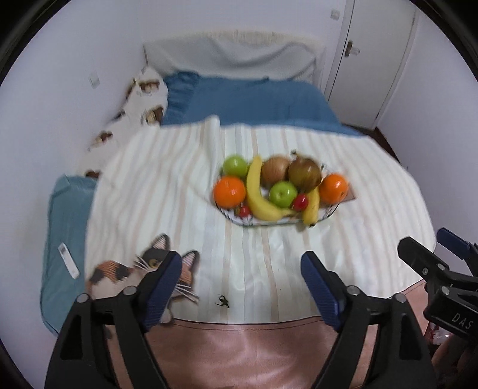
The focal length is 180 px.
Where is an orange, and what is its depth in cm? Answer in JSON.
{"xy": [229, 189], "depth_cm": 33.6}
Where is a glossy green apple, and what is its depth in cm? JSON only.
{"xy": [283, 193], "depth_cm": 32.5}
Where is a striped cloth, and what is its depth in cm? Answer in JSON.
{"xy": [155, 188], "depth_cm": 35.7}
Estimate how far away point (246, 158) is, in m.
0.420
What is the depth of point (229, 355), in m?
0.218
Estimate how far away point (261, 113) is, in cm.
101.9
